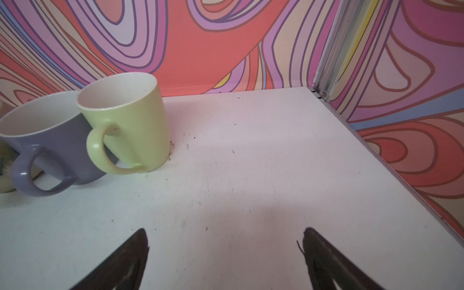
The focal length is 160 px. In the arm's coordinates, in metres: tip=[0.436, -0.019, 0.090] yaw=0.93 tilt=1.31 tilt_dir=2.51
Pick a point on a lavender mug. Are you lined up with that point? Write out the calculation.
Lavender mug: at (50, 140)
Where the gripper would land if lowered straight down: (225, 273)
Error right in the image ≈ -0.180 m
Error up in the image ≈ 0.087 m
Image right, in the arm's axes = (cos(yaw), sin(yaw)) = (cos(0.93), sin(0.93)) = (0.598, 0.802)
Image up, in the arm's axes = (-sin(yaw), cos(yaw)) = (-0.802, 0.598)
Move = error right × image right + error up × image up = -0.180 × (0.598, 0.802) + 0.087 × (-0.802, 0.598) = (-0.177, -0.092) m
Goal = tip + move = (0.436, -0.019) + (-0.177, -0.092) = (0.259, -0.111) m
Length of the move = √((-0.177)² + (-0.092)²) = 0.199 m
Lined up (within 0.02 m)? 0.199 ≥ 0.02, so no
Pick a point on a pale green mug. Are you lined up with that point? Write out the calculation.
Pale green mug: at (133, 120)
Where the gripper would land if lowered straight down: (225, 273)
Error right in the image ≈ -0.098 m
Error up in the image ≈ 0.106 m
Image right, in the arm's axes = (cos(yaw), sin(yaw)) = (cos(0.93), sin(0.93)) = (0.598, 0.802)
Image up, in the arm's axes = (-sin(yaw), cos(yaw)) = (-0.802, 0.598)
Move = error right × image right + error up × image up = -0.098 × (0.598, 0.802) + 0.106 × (-0.802, 0.598) = (-0.144, -0.015) m
Goal = tip + move = (0.436, -0.019) + (-0.144, -0.015) = (0.292, -0.034) m
Length of the move = √((-0.144)² + (-0.015)²) = 0.145 m
Lined up (within 0.02 m)? 0.145 ≥ 0.02, so no
